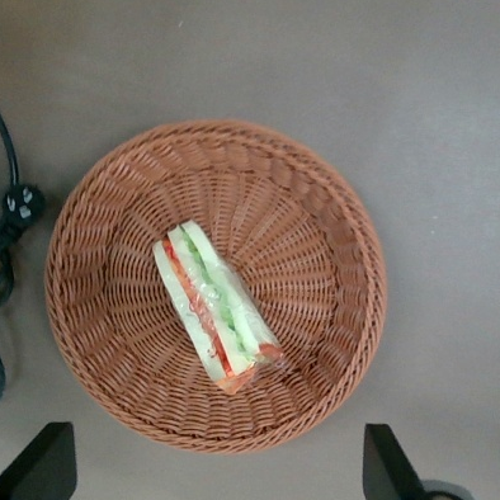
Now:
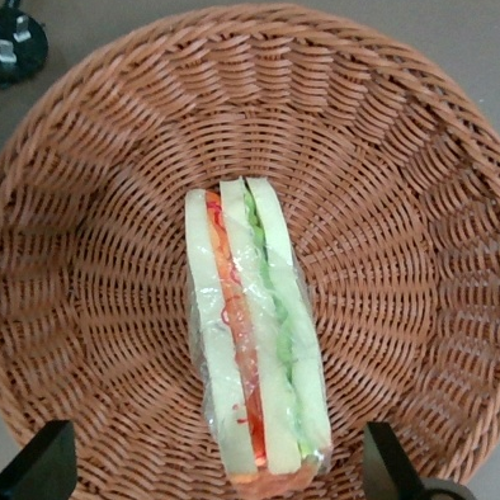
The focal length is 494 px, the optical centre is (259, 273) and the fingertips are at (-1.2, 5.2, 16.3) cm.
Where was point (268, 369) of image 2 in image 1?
[219, 326]
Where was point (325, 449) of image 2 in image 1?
[257, 354]
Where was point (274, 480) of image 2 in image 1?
[237, 378]
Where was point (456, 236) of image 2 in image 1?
[339, 242]
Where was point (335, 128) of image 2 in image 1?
[260, 178]
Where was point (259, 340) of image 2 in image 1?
[211, 313]
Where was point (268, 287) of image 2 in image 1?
[210, 283]
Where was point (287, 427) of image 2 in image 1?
[236, 351]
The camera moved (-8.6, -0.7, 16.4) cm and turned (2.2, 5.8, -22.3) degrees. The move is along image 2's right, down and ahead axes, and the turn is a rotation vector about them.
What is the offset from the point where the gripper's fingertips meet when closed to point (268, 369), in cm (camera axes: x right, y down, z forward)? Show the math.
In image 1: (219, 326)
Lens distortion: small
Corrected for the turn = (219, 326) rotated by (-2.2, -5.8, 22.3) degrees = (148, 316)
Shift in x = 148 - 268 = -120 px
Pixels from centre = 148 - 259 = -111 px
Depth = (focal length * move right - pixels from centre * move ahead) / shift = (494 * (-8.6) - (-111) * 16.4) / (-120) = (-4248.4 - (-1820.4)) / (-120) = -2428 / (-120) = 20.2 cm
Right of the camera = (x - centre x) * depth / focal length = (268 - 259) * 20.2 / 494 = 0.4 cm
Down from the camera = (y - centre y) * depth / focal length = (369 - 273) * 20.2 / 494 = 3.9 cm
From the fingertips = (right, down, depth) - fingertips = (0.4, 3.9, 20.2) - (-1.2, 5.2, 16.3) = (1.6, -1.3, 3.9) cm
Between the fingers? no
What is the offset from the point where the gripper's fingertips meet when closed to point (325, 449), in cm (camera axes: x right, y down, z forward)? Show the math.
In image 1: (257, 354)
Lens distortion: small
Corrected for the turn = (257, 354) rotated by (-2.2, -5.8, 22.3) degrees = (173, 357)
Shift in x = 173 - 325 = -152 px
Pixels from centre = 173 - 259 = -86 px
Depth = (focal length * move right - pixels from centre * move ahead) / shift = (494 * (-8.6) - (-86) * 16.4) / (-152) = (-4248.4 - (-1410.4)) / (-152) = -2838 / (-152) = 18.7 cm
Right of the camera = (x - centre x) * depth / focal length = (325 - 259) * 18.7 / 494 = 2.5 cm
Down from the camera = (y - centre y) * depth / focal length = (449 - 273) * 18.7 / 494 = 6.7 cm
From the fingertips = (right, down, depth) - fingertips = (2.5, 6.7, 18.7) - (-1.2, 5.2, 16.3) = (3.7, 1.5, 2.4) cm
Between the fingers? no
